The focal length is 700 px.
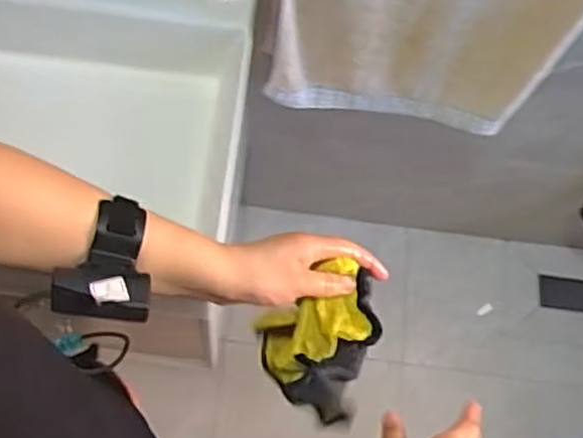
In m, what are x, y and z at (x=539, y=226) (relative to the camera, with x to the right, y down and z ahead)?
(0.574, 0.017, 1.646)

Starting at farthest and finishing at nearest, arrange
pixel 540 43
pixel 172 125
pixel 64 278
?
pixel 172 125 > pixel 540 43 > pixel 64 278

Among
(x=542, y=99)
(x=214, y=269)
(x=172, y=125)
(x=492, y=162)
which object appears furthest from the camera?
(x=492, y=162)

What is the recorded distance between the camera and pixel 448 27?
88.1 cm

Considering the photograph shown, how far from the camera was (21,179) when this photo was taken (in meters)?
0.482

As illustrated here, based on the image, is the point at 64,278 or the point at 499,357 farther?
the point at 499,357

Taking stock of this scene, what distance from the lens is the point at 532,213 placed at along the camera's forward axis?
159.9 centimetres

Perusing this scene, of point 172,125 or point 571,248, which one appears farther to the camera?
point 571,248

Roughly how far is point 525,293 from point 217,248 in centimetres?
130.3

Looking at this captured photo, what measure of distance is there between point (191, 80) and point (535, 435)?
1163mm

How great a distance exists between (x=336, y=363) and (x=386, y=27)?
0.445 meters

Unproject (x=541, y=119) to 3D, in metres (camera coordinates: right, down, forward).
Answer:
(0.437, -0.174, 1.251)

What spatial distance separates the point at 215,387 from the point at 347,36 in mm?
899

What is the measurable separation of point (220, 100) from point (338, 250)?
464mm

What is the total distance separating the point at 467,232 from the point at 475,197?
0.198m

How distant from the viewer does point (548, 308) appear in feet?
5.502

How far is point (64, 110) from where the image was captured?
1027mm

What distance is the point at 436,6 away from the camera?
2.782ft

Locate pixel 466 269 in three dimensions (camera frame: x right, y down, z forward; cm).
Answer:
(42.3, 12.3, 170.6)

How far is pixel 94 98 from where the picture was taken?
1.017 meters

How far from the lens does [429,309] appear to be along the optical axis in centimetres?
166.3

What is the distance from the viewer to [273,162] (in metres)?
1.493

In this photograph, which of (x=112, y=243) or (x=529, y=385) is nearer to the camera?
(x=112, y=243)
